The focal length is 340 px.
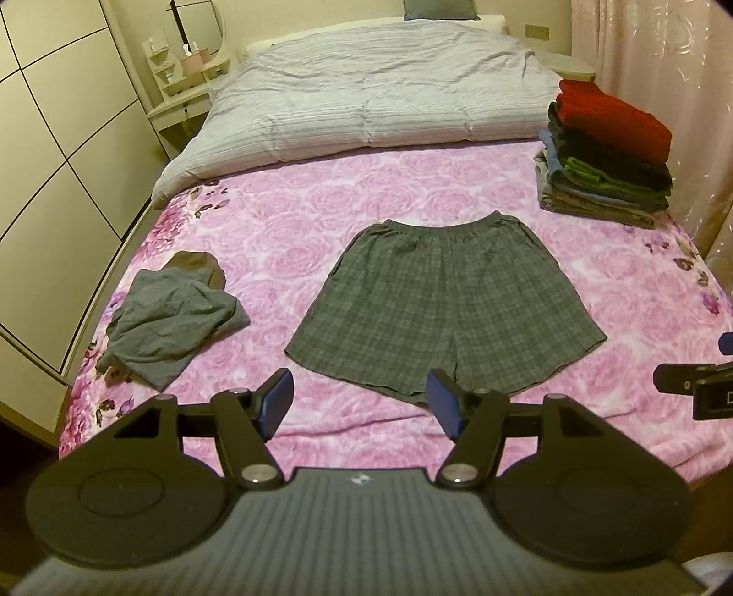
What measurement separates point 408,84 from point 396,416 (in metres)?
1.13

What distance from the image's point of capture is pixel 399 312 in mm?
574

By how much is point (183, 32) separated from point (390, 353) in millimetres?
2152

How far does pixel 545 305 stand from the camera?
1.727 ft

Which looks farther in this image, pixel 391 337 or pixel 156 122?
pixel 156 122

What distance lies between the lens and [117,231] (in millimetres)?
1604

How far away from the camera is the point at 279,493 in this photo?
5.5 centimetres

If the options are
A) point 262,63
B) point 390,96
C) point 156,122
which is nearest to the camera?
point 390,96

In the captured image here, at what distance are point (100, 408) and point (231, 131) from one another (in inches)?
35.08

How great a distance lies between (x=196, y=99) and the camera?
158.1 cm

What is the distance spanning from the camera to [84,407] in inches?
20.64

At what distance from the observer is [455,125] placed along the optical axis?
2.816ft

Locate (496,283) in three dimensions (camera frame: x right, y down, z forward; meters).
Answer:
(0.243, -0.018, 0.580)

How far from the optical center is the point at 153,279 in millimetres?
682

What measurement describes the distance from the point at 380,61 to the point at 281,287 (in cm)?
110.6

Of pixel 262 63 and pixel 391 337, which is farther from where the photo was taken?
pixel 262 63

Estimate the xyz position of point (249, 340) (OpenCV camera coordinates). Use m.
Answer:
(-0.199, 0.085, 0.589)

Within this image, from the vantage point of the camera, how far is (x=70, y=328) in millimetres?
1219

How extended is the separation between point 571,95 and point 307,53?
117.8cm

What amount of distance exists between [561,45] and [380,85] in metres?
1.38

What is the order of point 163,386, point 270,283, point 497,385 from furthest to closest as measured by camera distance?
point 270,283 → point 163,386 → point 497,385

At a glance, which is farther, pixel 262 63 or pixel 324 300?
pixel 262 63

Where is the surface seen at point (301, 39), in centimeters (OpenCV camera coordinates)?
(-28.2, -120.4, 128.7)
